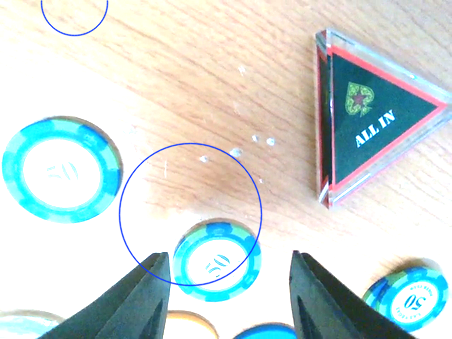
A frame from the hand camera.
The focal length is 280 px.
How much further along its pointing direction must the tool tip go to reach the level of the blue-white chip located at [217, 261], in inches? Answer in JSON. {"value_in": 0.8}
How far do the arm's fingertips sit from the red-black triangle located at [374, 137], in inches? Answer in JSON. {"value_in": 3.1}
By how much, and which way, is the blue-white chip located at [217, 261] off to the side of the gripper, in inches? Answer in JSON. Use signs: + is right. {"right_in": -0.2}
